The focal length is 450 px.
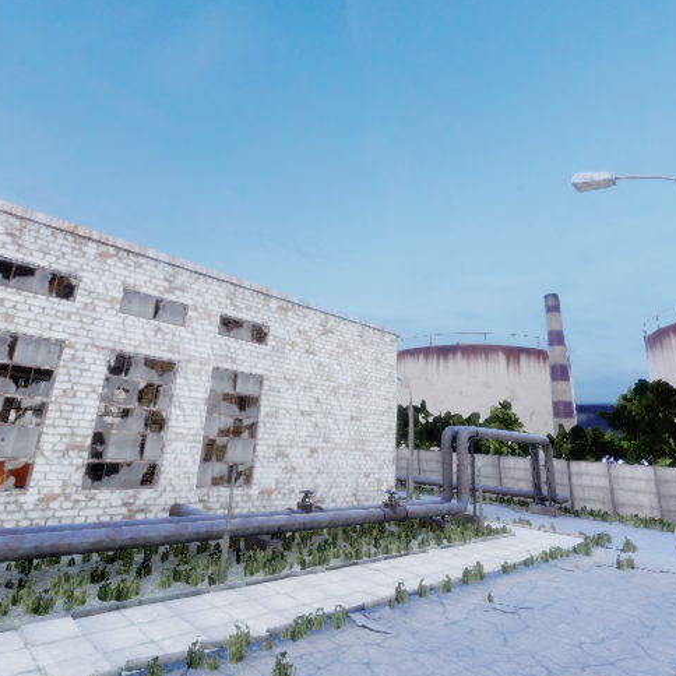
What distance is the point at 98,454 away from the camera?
49.2 meters

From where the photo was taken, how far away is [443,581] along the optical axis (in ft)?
46.2

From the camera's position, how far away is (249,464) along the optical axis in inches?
845

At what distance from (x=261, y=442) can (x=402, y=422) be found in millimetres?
32348

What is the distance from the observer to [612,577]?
1723 cm

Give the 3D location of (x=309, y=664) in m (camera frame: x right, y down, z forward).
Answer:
(-0.56, 6.09, 9.06)

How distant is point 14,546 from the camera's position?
37.1ft

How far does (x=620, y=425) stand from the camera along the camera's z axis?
36.4m

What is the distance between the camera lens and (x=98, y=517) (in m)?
16.7

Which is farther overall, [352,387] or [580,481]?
[580,481]

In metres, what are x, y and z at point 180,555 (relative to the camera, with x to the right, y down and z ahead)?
(-5.06, 6.88, 14.93)

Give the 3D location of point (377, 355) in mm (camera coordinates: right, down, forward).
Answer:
(2480, 1015, 28725)

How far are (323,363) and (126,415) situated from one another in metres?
18.9

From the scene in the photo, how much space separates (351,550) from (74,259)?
598 inches

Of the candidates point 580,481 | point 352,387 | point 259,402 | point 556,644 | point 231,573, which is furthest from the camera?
point 580,481

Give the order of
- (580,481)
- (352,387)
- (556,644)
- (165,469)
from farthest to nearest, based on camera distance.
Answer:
(580,481) → (352,387) → (165,469) → (556,644)

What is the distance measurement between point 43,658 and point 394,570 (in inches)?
412

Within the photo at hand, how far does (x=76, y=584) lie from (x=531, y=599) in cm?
1260

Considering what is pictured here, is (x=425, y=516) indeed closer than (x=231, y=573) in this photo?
No

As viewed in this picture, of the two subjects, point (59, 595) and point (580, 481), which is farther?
point (580, 481)

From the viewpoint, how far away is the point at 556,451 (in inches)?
1602

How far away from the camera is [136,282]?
60.2 ft

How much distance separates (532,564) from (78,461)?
1728 cm
